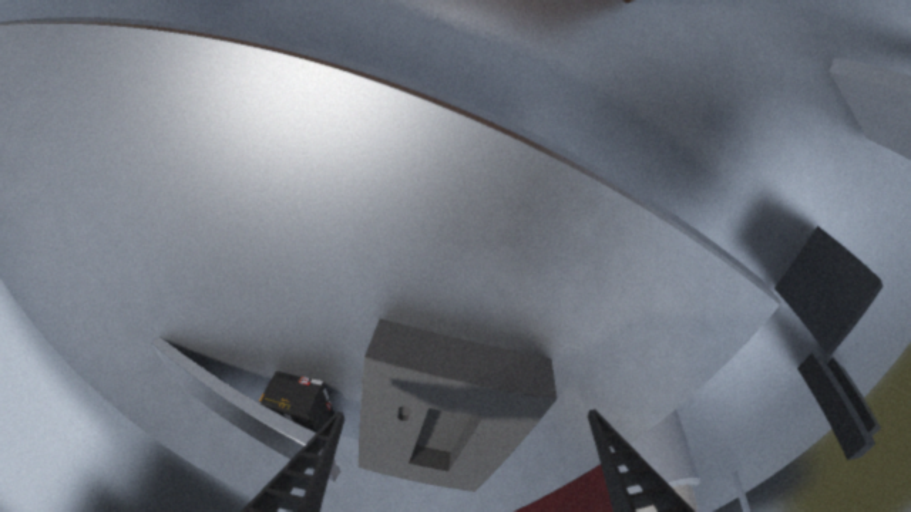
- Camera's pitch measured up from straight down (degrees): 31
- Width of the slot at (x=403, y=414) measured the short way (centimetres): 0.6
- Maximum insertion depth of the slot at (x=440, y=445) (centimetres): 1.6
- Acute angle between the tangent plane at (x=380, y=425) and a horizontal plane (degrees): 0
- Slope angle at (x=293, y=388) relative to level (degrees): 90
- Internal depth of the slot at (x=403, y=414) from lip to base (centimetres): 0.4
